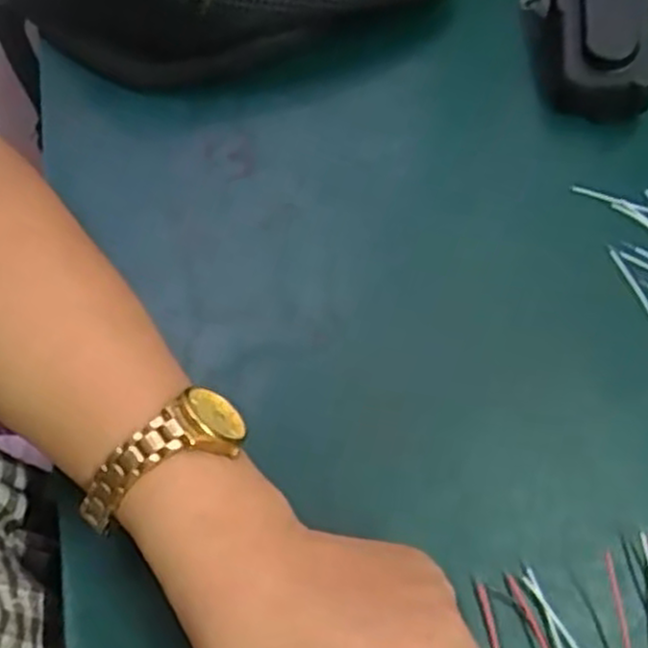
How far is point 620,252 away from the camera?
1.165 feet

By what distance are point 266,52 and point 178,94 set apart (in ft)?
0.166

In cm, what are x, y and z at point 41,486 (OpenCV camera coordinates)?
(-14.2, 8.2, 37.5)

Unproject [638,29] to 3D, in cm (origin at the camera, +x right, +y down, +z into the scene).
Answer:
(14.5, -13.5, 36.3)

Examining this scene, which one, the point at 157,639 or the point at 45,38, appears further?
the point at 45,38

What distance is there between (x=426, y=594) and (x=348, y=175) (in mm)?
213

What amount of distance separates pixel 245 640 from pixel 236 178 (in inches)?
9.07

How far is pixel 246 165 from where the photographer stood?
15.03 inches

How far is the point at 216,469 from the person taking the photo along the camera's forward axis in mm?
254

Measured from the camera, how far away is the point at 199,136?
395 millimetres

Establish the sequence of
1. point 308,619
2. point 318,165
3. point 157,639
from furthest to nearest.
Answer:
point 318,165 > point 157,639 > point 308,619

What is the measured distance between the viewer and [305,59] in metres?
0.397

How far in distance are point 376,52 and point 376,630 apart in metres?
0.294

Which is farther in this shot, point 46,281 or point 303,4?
point 303,4

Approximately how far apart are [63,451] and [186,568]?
0.211ft

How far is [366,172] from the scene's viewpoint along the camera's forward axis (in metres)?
0.378

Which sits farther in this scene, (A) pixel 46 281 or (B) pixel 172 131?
(B) pixel 172 131

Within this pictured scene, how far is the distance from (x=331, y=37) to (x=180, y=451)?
0.241 m

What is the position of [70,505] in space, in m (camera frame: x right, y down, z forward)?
(-0.097, 0.069, 0.284)

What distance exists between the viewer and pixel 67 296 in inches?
10.92

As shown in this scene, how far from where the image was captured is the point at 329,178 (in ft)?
1.232

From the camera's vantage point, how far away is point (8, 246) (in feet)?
0.933

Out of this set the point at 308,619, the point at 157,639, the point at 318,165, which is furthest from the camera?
the point at 318,165
